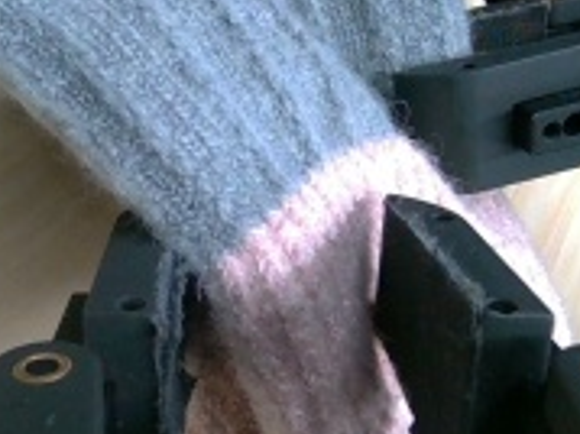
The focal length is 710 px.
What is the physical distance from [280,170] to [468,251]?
27 millimetres

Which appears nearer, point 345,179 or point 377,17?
point 345,179

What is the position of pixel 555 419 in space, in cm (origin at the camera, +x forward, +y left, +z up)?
(6.7, -2.4, -1.9)

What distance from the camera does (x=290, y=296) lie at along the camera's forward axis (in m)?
0.090

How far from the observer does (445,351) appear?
7.8 cm

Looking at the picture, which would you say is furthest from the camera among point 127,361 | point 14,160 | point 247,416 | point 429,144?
point 14,160

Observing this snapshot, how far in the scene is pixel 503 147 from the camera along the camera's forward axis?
0.395 feet

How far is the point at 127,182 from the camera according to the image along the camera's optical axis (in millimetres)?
86

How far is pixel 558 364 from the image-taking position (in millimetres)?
71

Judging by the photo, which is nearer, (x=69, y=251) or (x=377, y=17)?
(x=377, y=17)

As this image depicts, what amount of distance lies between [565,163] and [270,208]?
0.210 ft

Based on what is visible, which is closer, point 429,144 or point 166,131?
point 166,131

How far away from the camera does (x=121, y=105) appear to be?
0.087 metres

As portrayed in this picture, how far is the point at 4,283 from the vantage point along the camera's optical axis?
151 millimetres

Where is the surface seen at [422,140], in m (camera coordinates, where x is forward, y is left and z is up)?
(0.118, -0.022, 0.013)

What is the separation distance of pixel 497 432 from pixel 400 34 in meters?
0.075

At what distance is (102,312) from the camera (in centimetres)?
7.2

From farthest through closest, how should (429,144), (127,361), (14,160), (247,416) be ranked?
(14,160) → (429,144) → (247,416) → (127,361)

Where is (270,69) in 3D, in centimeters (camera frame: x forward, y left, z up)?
(10.2, 0.3, 2.1)

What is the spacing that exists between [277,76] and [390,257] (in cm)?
3.1

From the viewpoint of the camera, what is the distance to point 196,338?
0.091m

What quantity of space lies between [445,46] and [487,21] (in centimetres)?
2.1
